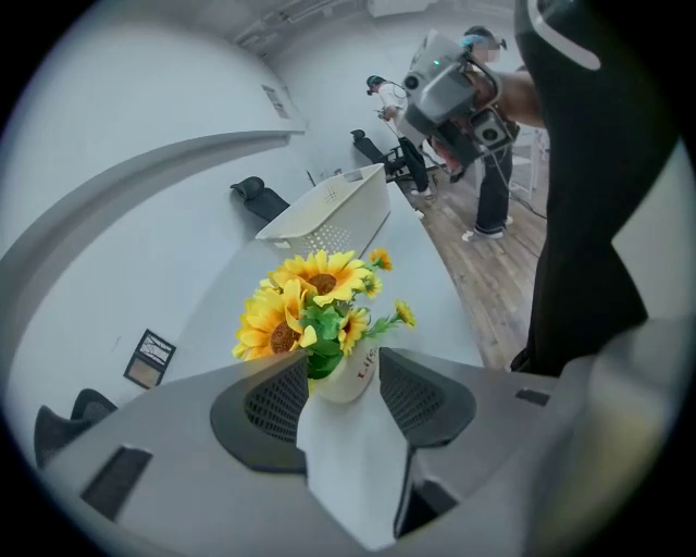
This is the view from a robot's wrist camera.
The point at x=468, y=256 and the small white pot at x=353, y=378: distance? Answer in centimeters. A rough figure will do.
Answer:
About 133 centimeters.
Say how much deeper the point at x=468, y=256 sits than the small white pot at x=353, y=378. Answer in centimeters. A rough figure will do.
Answer:
It's 91 centimeters deeper.
Please compute the straight-line distance between the point at x=468, y=174 and the point at x=326, y=194. Answer in centimeters. A rough figure will do.
Answer:
Looks like 258 centimeters.
Tell me how far into the scene the point at x=365, y=134 sits, measured from the camera. Answer in centimeters. A rough figure will do.
Answer:
Depth: 213 centimeters.
